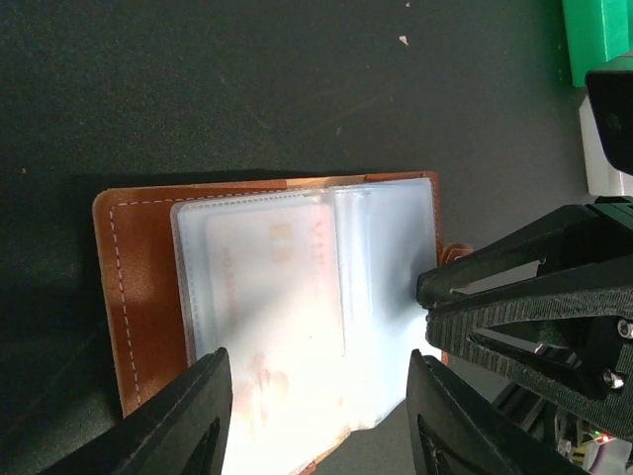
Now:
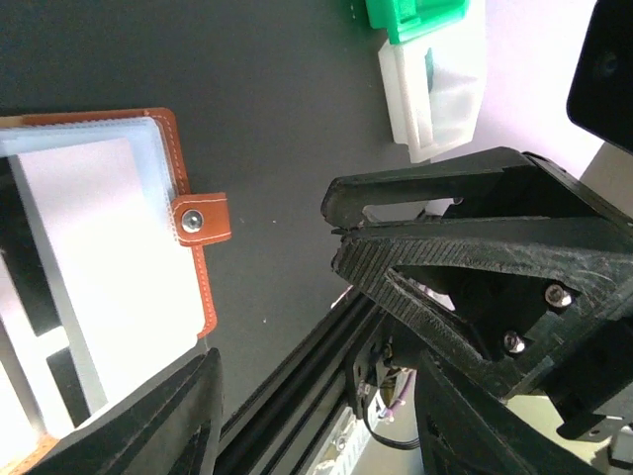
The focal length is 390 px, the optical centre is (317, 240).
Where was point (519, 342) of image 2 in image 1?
moved
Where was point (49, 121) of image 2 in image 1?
[376, 182]
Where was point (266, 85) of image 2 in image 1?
[494, 148]
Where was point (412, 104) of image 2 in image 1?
hidden
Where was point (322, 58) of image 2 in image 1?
[534, 121]
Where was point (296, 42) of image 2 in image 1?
[516, 109]
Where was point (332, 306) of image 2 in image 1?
[530, 356]
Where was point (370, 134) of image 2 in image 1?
[569, 188]
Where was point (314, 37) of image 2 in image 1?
[529, 102]
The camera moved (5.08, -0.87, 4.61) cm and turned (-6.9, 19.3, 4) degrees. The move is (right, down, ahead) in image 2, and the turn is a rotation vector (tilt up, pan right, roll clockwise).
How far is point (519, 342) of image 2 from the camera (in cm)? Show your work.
In image 1: it moved, so can't triangulate
Estimated depth ≈ 12.0 cm
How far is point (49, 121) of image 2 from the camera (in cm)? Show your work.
In image 1: (376, 182)
Lens distortion: small
Corrected for the turn = (376, 182) rotated by (6.9, -19.3, -4) degrees = (237, 132)
Disparity in x = 237 − 49 = 188 px
Pixels from centre = 237 − 317 = -80 px
Depth = (focal length × move right − pixels from centre × move ahead) ÷ disparity = (390 × 5.08 − (-80) × 4.61) ÷ 188 = (1981.2 − (-368.8)) ÷ 188 = 2350 ÷ 188 = 12.5 cm
